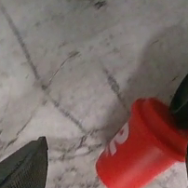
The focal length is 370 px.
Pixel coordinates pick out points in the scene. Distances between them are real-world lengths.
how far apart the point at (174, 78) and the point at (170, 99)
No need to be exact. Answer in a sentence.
Between the point at (174, 78) and the point at (170, 99), the distance is 1 cm.
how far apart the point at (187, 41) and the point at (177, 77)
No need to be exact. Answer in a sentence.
Between the point at (187, 41) and the point at (177, 77), the distance is 2 cm.
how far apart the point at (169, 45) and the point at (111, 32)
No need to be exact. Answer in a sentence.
Between the point at (169, 45) and the point at (111, 32), the distance is 3 cm.
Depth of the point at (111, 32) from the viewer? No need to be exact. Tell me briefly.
The point at (111, 32) is at a depth of 19 cm.
